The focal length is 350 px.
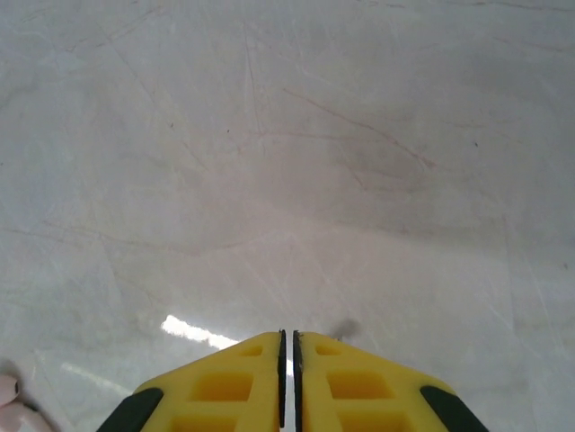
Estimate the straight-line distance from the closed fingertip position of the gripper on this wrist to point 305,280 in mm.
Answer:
41

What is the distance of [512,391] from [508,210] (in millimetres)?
65

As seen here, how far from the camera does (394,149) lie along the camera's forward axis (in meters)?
0.116

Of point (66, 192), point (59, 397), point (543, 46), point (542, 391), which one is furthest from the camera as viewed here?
point (59, 397)

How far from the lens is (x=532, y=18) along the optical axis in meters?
0.100

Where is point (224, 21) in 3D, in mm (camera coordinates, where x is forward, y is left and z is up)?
(119, 20, 66)

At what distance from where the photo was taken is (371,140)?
11.7cm

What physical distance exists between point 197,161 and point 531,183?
4.41 inches

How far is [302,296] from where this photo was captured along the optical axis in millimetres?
134

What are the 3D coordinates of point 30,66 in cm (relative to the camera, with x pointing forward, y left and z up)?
(13.9, 10.1, 6.0)

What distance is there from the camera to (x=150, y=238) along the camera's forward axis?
143mm

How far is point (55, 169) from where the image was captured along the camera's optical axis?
0.146 meters

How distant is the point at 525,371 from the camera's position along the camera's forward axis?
0.121 meters

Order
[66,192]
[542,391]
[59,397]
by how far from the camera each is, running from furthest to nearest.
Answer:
[59,397]
[66,192]
[542,391]

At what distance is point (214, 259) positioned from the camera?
13.9 cm

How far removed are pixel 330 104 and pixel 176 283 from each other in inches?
3.63

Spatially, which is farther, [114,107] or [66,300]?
[66,300]

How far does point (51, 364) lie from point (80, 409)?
1.06 inches

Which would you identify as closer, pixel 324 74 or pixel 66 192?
pixel 324 74

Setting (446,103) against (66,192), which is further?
(66,192)

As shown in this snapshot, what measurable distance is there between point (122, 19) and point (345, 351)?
13.3 centimetres

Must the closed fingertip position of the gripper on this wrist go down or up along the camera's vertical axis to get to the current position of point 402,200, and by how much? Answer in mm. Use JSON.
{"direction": "up", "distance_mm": 41}

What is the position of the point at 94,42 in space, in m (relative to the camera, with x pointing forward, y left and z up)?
(0.131, 0.071, 0.065)

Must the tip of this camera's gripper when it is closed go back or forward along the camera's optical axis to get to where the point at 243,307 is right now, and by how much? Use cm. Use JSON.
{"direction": "forward", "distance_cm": 4.8}

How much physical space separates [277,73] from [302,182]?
0.123ft

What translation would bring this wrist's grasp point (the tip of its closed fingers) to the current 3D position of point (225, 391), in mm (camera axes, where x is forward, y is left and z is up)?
(-21, 13, -1)

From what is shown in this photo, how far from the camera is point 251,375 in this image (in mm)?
69
